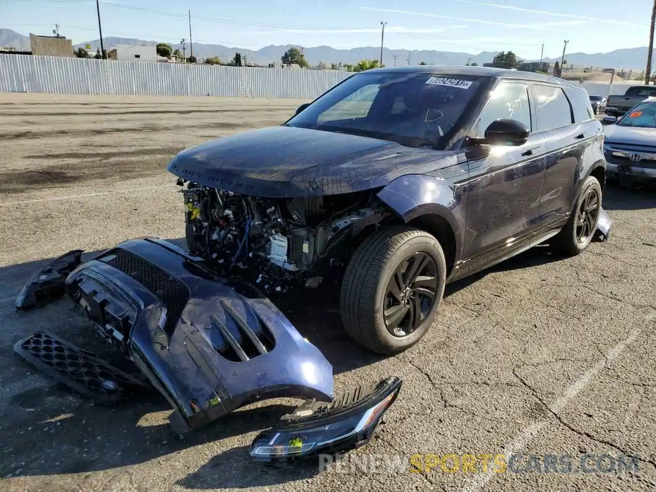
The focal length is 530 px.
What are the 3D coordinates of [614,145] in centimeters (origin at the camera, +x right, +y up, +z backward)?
(496, 174, -910)

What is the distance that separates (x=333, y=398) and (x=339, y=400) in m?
0.08

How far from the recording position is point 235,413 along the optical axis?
2.86m

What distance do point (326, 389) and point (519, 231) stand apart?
99.6 inches

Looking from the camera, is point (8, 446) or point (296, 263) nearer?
point (8, 446)

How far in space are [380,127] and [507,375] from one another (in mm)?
2028

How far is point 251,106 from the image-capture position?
93.1 feet

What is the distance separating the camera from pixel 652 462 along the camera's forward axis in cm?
262

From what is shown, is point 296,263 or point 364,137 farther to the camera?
point 364,137

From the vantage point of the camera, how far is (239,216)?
351cm

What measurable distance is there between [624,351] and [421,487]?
2178 millimetres

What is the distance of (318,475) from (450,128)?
257cm

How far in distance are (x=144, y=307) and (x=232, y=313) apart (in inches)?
18.2

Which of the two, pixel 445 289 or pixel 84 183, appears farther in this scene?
pixel 84 183

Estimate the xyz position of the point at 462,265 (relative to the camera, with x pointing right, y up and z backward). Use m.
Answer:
(1.01, -0.15, -3.95)

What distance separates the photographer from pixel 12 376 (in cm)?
309

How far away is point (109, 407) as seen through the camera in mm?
2848

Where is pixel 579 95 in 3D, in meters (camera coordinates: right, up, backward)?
(2.65, 1.59, -5.55)

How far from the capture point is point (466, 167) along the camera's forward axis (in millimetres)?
3734

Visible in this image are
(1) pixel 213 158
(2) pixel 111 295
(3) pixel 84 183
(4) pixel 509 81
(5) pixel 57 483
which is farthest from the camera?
(3) pixel 84 183

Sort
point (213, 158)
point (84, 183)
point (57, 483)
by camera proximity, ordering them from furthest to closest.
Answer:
point (84, 183)
point (213, 158)
point (57, 483)

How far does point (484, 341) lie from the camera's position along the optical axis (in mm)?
3799

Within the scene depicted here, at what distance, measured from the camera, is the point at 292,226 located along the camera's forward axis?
3264 millimetres
